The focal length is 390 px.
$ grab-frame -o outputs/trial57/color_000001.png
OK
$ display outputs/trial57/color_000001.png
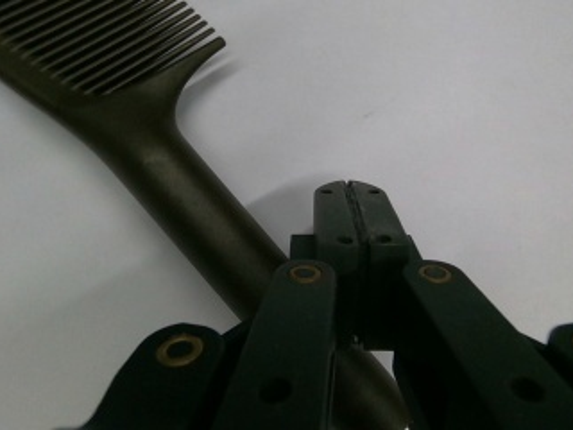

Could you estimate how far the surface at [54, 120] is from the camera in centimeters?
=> 10.5 cm
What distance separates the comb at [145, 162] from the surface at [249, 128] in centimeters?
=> 3.2 cm
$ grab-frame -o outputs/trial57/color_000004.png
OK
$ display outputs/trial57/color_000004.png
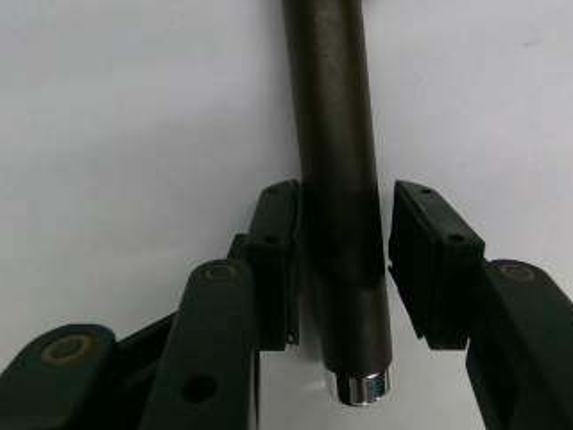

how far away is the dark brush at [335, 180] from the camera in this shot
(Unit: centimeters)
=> 8.2 cm
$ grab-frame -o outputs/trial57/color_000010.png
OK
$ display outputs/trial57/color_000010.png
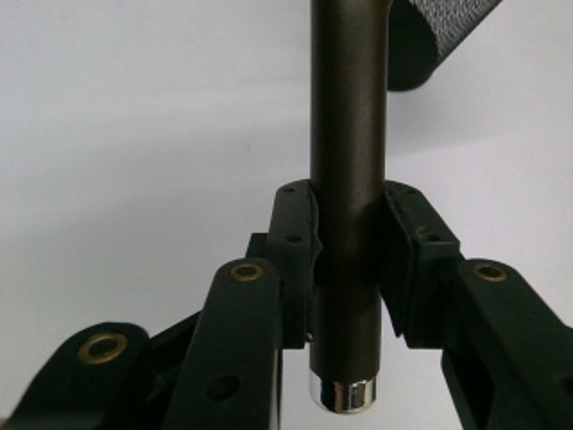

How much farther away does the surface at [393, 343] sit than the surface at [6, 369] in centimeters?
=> 4.5 cm
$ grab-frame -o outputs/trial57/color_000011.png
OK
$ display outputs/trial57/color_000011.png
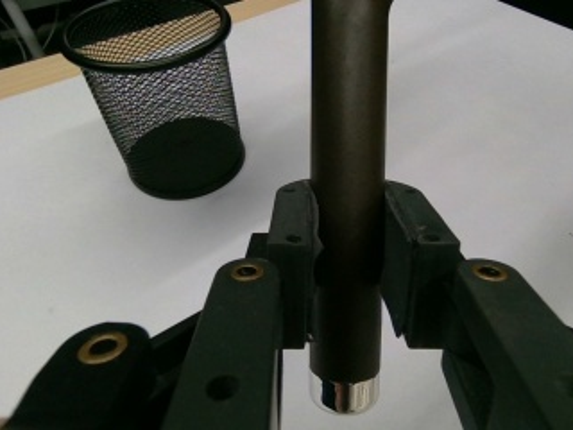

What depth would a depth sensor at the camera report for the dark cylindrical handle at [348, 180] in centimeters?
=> 8.3 cm
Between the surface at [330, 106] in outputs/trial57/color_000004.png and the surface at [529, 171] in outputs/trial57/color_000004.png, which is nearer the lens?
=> The surface at [330, 106] in outputs/trial57/color_000004.png
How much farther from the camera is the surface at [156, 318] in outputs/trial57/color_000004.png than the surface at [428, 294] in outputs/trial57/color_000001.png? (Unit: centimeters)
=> 4.8 cm
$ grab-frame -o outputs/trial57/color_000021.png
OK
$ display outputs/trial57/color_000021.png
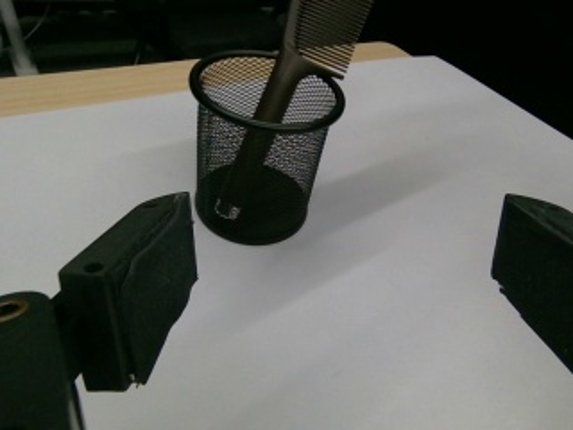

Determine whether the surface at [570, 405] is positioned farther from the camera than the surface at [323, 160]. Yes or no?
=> No
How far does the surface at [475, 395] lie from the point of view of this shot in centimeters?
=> 21.6 cm
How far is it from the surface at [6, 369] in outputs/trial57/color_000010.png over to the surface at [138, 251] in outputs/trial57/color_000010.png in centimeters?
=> 6.5 cm
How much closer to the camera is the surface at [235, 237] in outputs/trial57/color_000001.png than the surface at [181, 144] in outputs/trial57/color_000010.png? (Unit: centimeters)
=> 11.0 cm
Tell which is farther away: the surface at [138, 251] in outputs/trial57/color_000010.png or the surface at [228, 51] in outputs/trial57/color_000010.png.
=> The surface at [228, 51] in outputs/trial57/color_000010.png
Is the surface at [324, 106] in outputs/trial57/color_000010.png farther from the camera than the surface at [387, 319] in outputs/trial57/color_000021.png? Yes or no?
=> No
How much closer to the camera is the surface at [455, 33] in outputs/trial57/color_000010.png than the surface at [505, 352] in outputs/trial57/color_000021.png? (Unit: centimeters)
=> 3.4 cm
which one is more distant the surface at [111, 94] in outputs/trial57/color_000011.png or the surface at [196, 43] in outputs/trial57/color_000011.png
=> The surface at [196, 43] in outputs/trial57/color_000011.png
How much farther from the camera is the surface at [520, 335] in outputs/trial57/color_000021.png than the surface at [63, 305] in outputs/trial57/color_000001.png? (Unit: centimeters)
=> 15.0 cm
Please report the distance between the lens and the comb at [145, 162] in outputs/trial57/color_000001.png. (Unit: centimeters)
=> 9.5 cm
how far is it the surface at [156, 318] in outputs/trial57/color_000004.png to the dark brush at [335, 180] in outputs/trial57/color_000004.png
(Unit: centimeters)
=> 6.3 cm
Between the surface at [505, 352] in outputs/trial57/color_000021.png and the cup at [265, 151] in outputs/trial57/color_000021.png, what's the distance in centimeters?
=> 19.8 cm
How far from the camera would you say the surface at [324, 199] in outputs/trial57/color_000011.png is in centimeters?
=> 8.6 cm
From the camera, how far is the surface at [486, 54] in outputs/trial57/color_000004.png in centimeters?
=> 10.5 cm
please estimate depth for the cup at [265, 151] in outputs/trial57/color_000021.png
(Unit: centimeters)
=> 21.2 cm
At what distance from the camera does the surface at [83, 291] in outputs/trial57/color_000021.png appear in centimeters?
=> 6.9 cm
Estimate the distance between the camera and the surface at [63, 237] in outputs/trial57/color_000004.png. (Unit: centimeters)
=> 10.1 cm
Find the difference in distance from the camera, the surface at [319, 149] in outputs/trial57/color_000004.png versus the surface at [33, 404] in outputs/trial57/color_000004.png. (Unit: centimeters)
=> 3.5 cm
